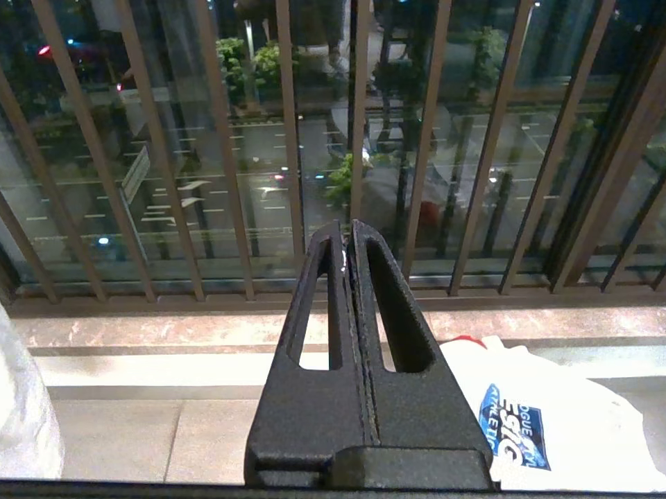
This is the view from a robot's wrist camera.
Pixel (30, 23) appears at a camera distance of 0.719 m.
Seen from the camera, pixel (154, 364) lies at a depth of 1.207 m.
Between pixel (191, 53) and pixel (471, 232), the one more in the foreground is pixel (191, 53).
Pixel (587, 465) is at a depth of 0.814 m.
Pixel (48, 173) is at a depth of 0.909 m.
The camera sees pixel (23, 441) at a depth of 0.672 m.
